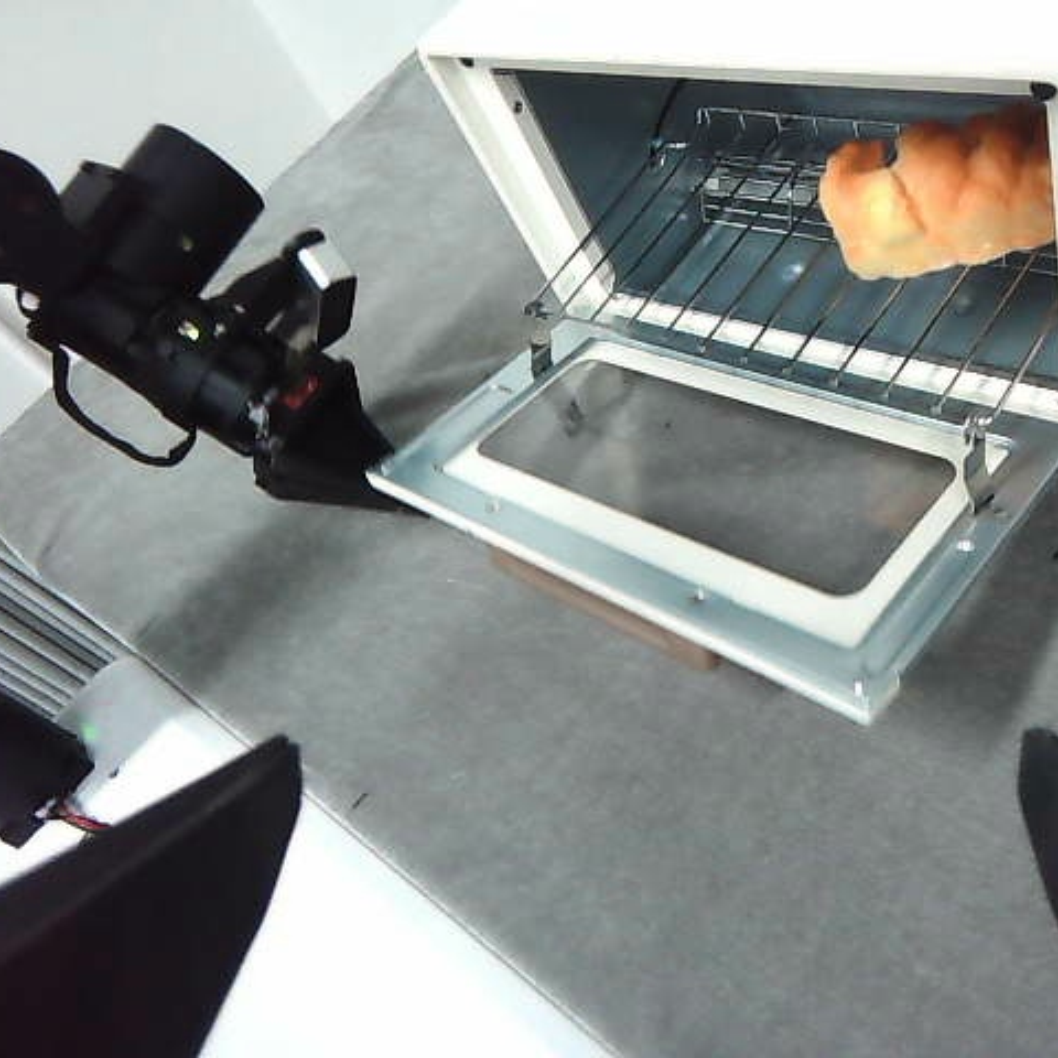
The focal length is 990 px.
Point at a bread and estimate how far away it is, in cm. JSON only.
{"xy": [940, 192], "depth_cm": 36.3}
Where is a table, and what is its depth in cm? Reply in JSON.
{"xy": [600, 818], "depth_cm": 42.0}
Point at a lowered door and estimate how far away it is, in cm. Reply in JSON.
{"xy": [719, 519], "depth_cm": 49.1}
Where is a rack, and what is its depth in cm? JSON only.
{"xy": [774, 245], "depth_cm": 50.8}
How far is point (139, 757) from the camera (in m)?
0.54
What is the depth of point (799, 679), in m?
0.33
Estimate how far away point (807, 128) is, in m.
0.48
